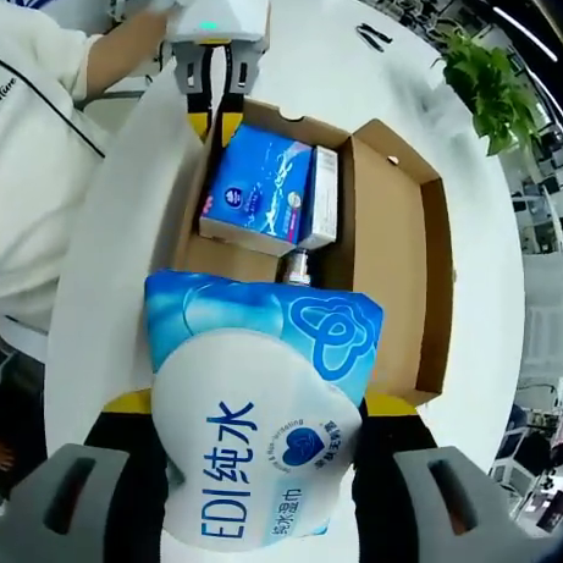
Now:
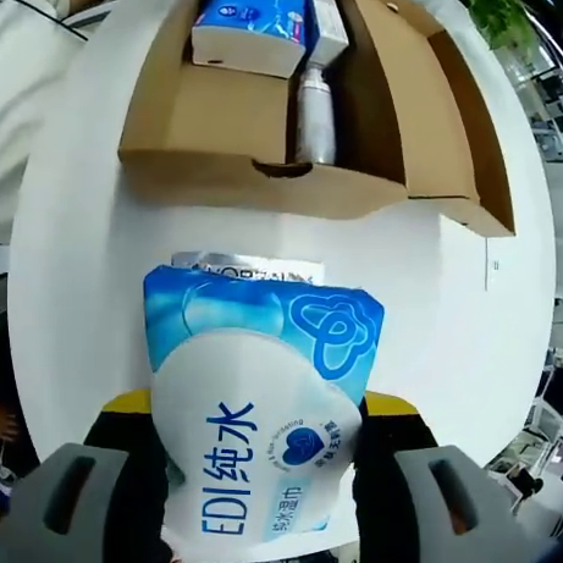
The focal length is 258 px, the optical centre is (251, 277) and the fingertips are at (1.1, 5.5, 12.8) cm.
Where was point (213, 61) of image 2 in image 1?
[216, 237]
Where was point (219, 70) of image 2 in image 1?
[221, 244]
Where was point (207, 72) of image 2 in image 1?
[210, 245]
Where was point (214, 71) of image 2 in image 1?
[216, 244]
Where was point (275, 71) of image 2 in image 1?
[268, 251]
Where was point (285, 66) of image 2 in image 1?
[276, 250]
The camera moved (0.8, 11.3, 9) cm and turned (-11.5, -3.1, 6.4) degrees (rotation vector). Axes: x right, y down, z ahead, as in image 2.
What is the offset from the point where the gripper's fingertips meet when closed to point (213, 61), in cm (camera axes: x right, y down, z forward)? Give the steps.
In image 1: (216, 237)
Lens distortion: too large to triangulate
Depth by eye ≈ 17.7 cm
Right of the camera ≈ -3.6 cm
Down from the camera ≈ -20.2 cm
Offset = (right, down, depth) − fingertips = (-3.6, -20.2, 17.7) − (1.1, 5.5, 12.8) = (-4.7, -25.7, 4.9) cm
Between the fingers? no
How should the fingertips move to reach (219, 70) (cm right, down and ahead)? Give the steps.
In image 1: (221, 244)
Lens distortion: too large to triangulate
Depth by eye ≈ 18.7 cm
Right of the camera ≈ -3.1 cm
Down from the camera ≈ -19.9 cm
Offset = (right, down, depth) − fingertips = (-3.1, -19.9, 18.7) − (1.1, 5.5, 12.8) = (-4.2, -25.4, 5.9) cm
Between the fingers? no
